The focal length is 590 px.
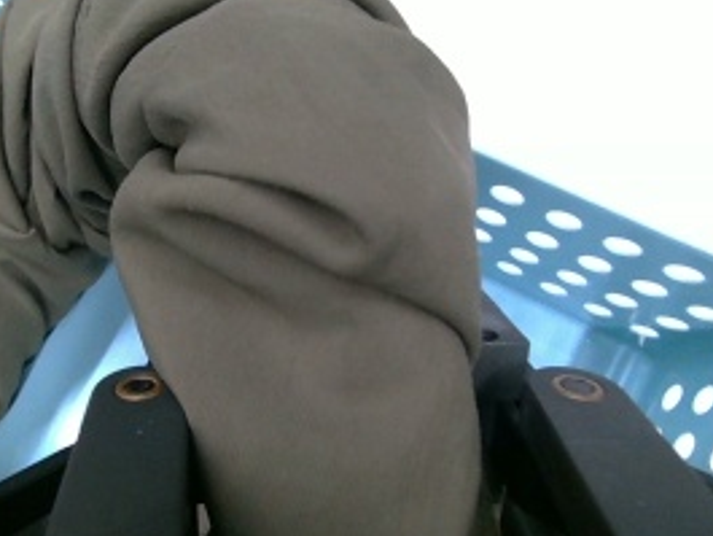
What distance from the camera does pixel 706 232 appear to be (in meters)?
0.221

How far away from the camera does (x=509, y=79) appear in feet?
0.760

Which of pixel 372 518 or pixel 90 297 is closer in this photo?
pixel 372 518

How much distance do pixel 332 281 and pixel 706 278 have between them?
11.4 cm

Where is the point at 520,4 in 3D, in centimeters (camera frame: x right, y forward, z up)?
(6.2, 23.8, 10.2)

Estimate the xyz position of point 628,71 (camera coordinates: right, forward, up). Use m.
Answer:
(0.099, 0.232, 0.073)

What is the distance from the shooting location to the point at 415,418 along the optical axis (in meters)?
0.071

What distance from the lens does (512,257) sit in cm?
18.8

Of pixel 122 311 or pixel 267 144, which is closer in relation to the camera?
pixel 267 144

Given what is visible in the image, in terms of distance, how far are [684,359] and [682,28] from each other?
12.7cm

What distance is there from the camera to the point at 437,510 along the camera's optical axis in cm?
7.0

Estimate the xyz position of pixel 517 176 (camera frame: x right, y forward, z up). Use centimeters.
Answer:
(3.8, 14.5, 2.2)

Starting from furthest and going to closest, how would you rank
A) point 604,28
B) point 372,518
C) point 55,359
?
point 604,28, point 55,359, point 372,518

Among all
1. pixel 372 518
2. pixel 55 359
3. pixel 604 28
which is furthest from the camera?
pixel 604 28

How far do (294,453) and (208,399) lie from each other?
0.013 m

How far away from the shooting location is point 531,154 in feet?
0.743

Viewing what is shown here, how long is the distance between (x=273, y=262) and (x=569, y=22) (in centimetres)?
20.8

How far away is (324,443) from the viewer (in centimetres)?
6.8

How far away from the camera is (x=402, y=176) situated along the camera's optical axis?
0.239 feet

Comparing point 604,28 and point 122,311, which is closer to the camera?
point 122,311

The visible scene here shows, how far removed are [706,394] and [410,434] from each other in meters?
0.140

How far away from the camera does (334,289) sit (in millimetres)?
73

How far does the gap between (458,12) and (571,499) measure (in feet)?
0.698
